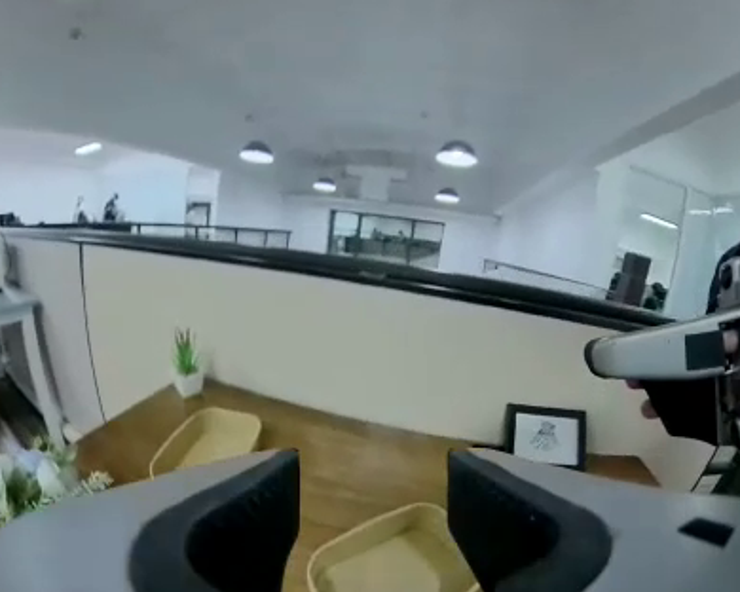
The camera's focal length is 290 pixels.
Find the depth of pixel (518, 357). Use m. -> approximately 0.442 metres
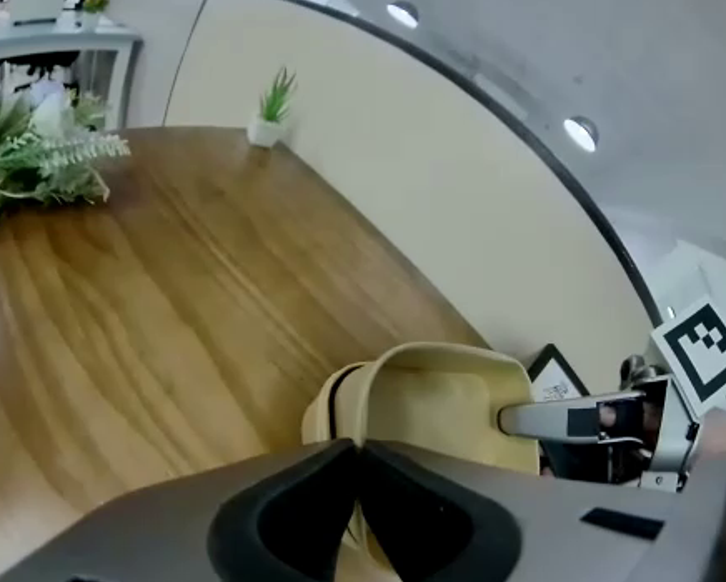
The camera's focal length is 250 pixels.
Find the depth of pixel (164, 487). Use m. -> approximately 0.049 metres
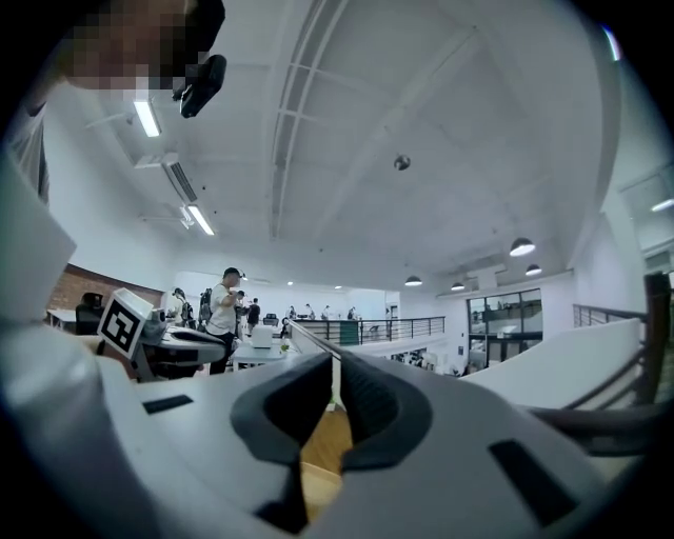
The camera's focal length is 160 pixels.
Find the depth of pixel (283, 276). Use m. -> approximately 4.245 metres
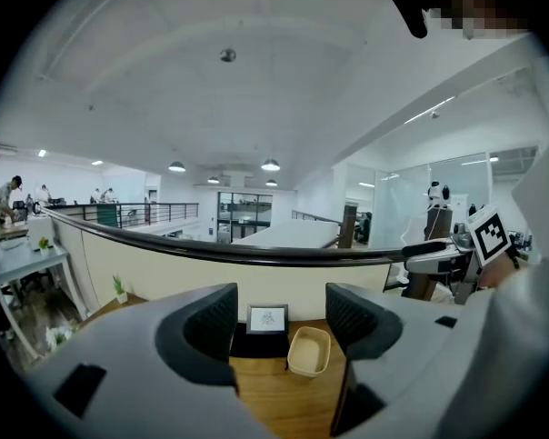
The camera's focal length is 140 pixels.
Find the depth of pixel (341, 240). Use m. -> approximately 2.020 metres
